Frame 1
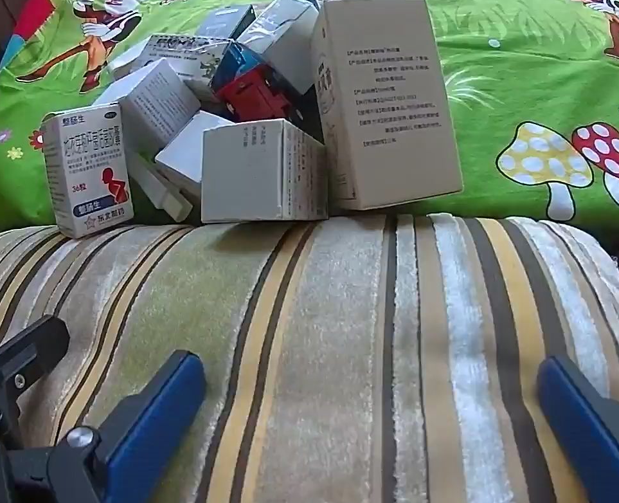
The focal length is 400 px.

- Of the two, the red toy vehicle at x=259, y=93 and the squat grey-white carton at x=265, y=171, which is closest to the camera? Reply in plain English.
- In the depth comparison of the red toy vehicle at x=259, y=93 and the squat grey-white carton at x=265, y=171, the closer one is the squat grey-white carton.
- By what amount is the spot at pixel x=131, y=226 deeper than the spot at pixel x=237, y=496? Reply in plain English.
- From the viewpoint, the spot at pixel x=131, y=226 is farther than the spot at pixel x=237, y=496 by approximately 5.1 inches.
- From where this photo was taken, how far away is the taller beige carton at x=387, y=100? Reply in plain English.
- Measured from the camera, the taller beige carton at x=387, y=100 is 6.2 inches away.
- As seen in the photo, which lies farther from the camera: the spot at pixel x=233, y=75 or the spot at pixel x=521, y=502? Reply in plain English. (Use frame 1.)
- Ranking the spot at pixel x=233, y=75 and the spot at pixel x=521, y=502 by depth, the farther comes out as the spot at pixel x=233, y=75.
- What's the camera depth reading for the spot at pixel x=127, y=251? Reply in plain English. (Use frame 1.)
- The photo places the spot at pixel x=127, y=251 at a depth of 6.8 inches.
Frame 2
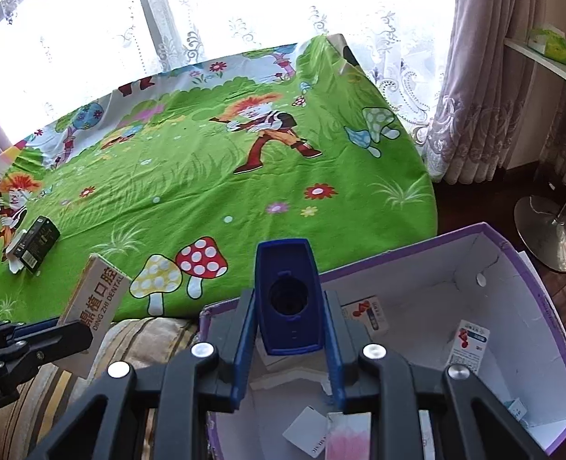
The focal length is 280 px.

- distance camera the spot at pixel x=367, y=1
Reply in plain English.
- The camera sees the spot at pixel x=367, y=1 at a depth of 23.7 inches.
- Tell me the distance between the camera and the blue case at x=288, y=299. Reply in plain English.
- In this image, the depth of the blue case at x=288, y=299 is roughly 4.7 inches.
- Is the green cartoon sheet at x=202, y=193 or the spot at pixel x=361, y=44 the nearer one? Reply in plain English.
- In the comparison between the green cartoon sheet at x=202, y=193 and the spot at pixel x=361, y=44, the closer to the camera is the green cartoon sheet at x=202, y=193.
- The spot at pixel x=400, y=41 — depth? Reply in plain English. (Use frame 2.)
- From where the picture was taken, the spot at pixel x=400, y=41 is about 27.0 inches away.
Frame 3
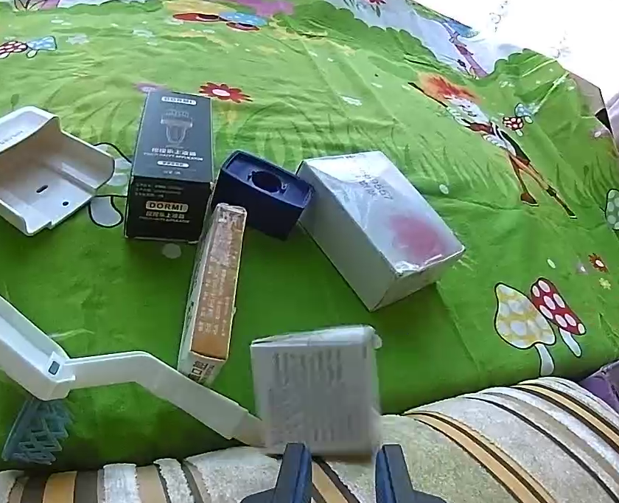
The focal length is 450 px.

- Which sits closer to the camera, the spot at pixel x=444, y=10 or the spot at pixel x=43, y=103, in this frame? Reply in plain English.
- In this photo, of the spot at pixel x=444, y=10 and the spot at pixel x=43, y=103, the one closer to the camera is the spot at pixel x=43, y=103.
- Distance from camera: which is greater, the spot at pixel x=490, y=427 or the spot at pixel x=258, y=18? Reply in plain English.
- Between the spot at pixel x=490, y=427 and the spot at pixel x=258, y=18, the more distant from the lens is the spot at pixel x=258, y=18.
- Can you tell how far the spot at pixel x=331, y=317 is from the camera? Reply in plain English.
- The distance from the camera to the spot at pixel x=331, y=317 comes out to 9.2 inches.
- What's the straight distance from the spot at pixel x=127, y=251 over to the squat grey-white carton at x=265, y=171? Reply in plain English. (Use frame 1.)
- The segment joining the spot at pixel x=127, y=251 and the squat grey-white carton at x=265, y=171 has a length of 3.1 inches.
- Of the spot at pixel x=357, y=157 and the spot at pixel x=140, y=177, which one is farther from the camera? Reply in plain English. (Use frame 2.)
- For the spot at pixel x=140, y=177 versus the spot at pixel x=357, y=157, the deeper object is the spot at pixel x=140, y=177.
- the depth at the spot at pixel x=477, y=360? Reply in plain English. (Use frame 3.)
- The photo places the spot at pixel x=477, y=360 at a depth of 10.0 inches.
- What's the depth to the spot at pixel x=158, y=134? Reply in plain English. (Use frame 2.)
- The spot at pixel x=158, y=134 appears at a camera distance of 19.9 inches.
